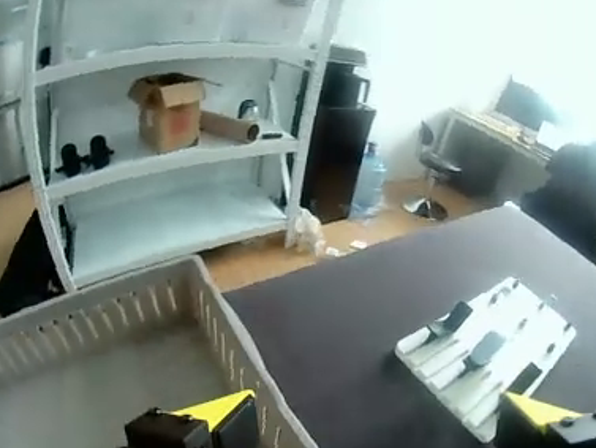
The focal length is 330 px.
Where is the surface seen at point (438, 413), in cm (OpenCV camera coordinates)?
(13.8, 19.5, 27.9)

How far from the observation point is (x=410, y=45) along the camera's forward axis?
79.24 inches

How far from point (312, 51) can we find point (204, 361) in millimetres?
1243

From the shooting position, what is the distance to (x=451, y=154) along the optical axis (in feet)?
8.978

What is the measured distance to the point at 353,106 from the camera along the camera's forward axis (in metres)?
1.705

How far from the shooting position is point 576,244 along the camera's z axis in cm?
138.5

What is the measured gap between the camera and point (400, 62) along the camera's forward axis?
2.071m

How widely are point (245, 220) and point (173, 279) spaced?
1357 millimetres

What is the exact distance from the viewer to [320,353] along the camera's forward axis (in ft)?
1.128

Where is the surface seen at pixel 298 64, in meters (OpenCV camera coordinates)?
(-0.040, -0.837, 1.611)

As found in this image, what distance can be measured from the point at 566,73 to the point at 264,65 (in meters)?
2.549

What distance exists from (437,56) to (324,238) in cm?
164.0

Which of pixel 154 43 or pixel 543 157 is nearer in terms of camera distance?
pixel 154 43

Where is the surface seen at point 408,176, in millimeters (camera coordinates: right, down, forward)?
(943, -430, 2770)

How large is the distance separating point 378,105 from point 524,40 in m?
1.768

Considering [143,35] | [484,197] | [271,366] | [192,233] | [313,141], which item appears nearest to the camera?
[271,366]

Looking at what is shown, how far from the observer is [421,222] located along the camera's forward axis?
216.5 cm

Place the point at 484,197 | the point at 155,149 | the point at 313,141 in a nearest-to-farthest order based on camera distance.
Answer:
the point at 155,149, the point at 313,141, the point at 484,197

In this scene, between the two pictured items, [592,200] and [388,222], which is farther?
[388,222]

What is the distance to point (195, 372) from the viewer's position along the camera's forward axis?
311 mm

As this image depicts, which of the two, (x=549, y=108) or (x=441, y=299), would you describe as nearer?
(x=441, y=299)

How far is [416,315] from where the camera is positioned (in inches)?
15.86

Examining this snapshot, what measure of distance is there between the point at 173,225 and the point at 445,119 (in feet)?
7.400
